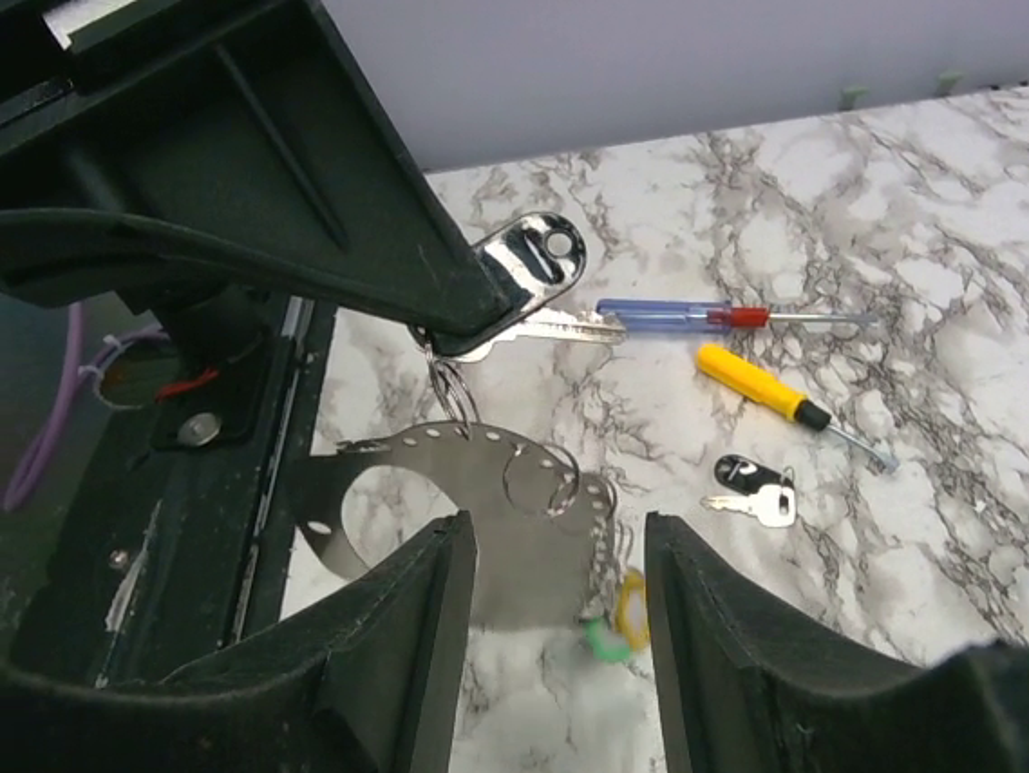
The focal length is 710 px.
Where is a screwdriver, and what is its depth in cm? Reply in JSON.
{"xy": [717, 362], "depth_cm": 46.9}
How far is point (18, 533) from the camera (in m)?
0.453
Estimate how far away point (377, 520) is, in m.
0.432
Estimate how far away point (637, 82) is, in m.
0.711
